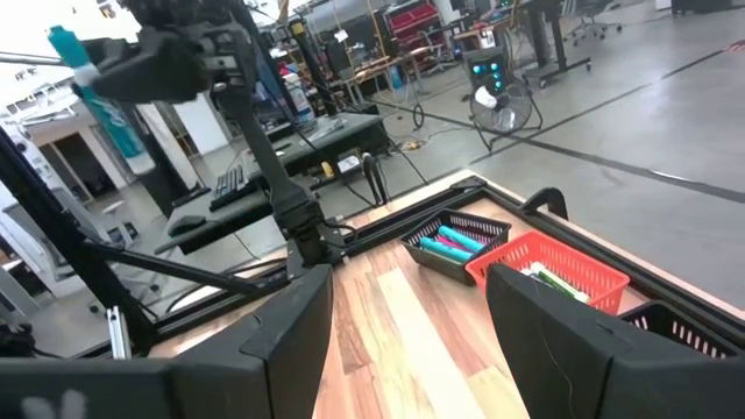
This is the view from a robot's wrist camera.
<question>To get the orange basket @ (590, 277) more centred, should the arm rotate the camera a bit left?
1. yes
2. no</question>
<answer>2.</answer>
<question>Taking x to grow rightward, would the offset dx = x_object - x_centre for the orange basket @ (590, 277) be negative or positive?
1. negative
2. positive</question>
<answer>2.</answer>
